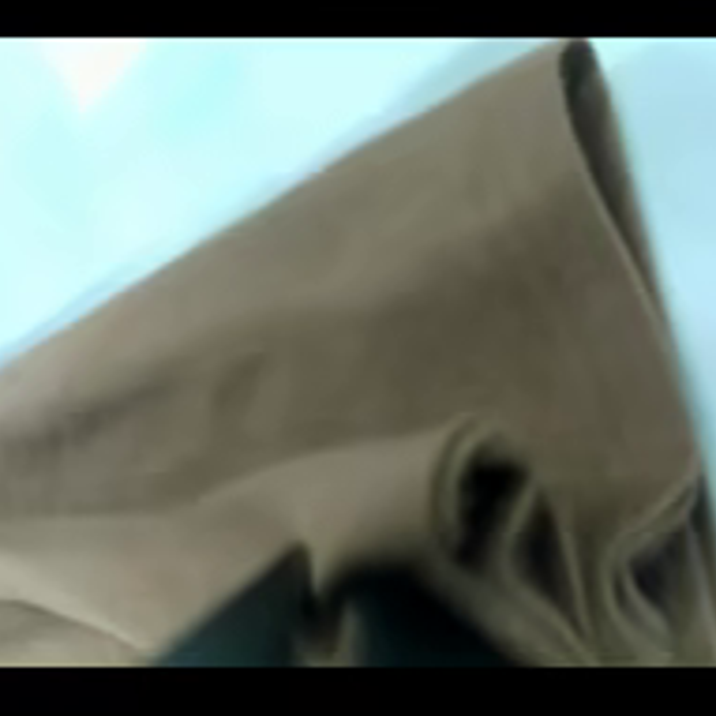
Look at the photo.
From the viewpoint of this photo, point (661, 384) is 162mm away.
As for point (665, 283) and point (174, 110), the farther away is point (174, 110).
From where the picture was taken, point (301, 88) is about 209mm away.
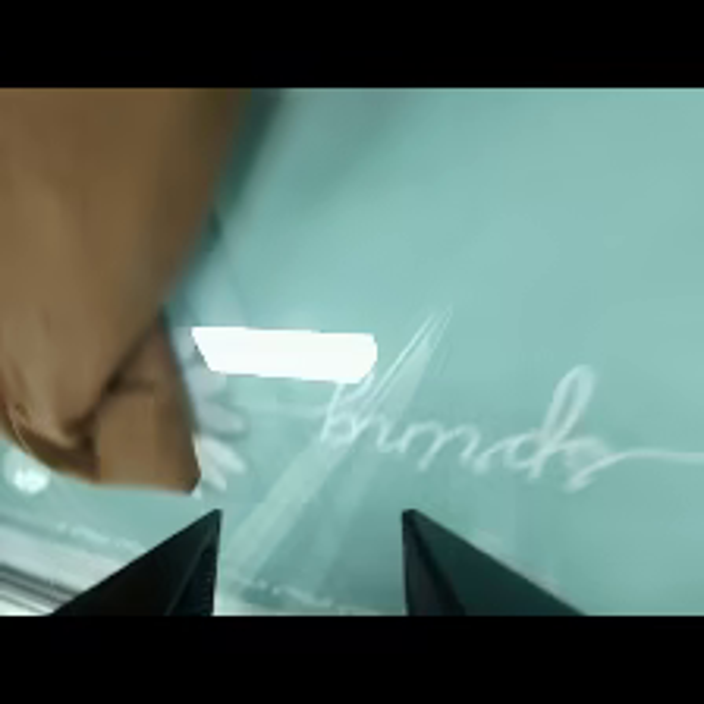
From the viewpoint of this photo, point (583, 523) is 234mm away.
As for point (589, 303) and point (623, 567), the farther away is point (623, 567).
From where the picture was taken, point (583, 551) is about 242mm away.
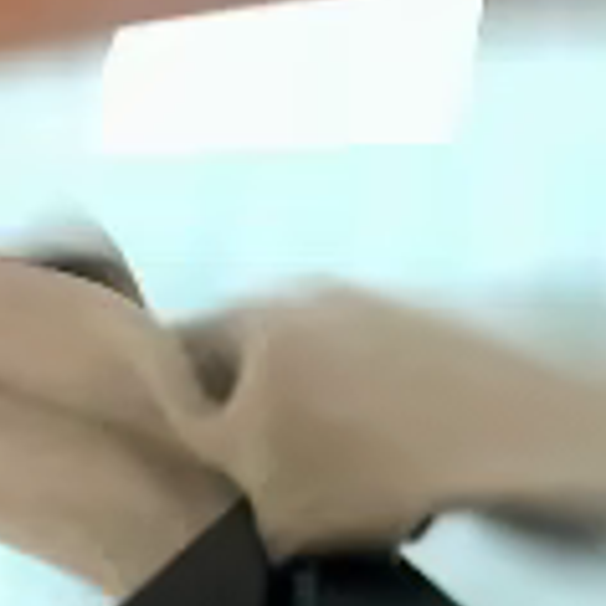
From the viewpoint of this photo, point (290, 192) is 689mm away.
As for point (505, 161) and point (192, 197), the farther away is point (192, 197).
From where the picture was taken, point (146, 110) is about 773mm away.
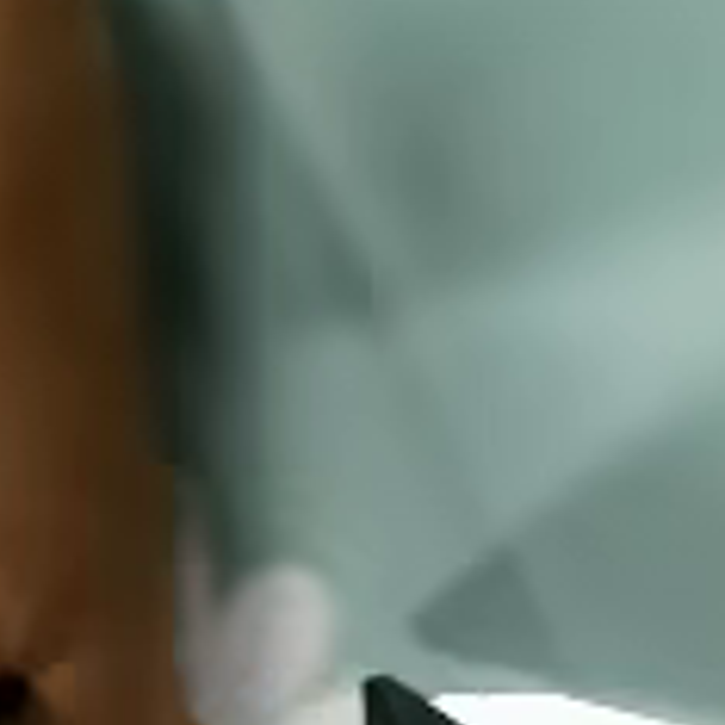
From the viewpoint of this photo, point (585, 188) is 132mm away.
From where the picture was taken, point (226, 250) is about 162mm away.
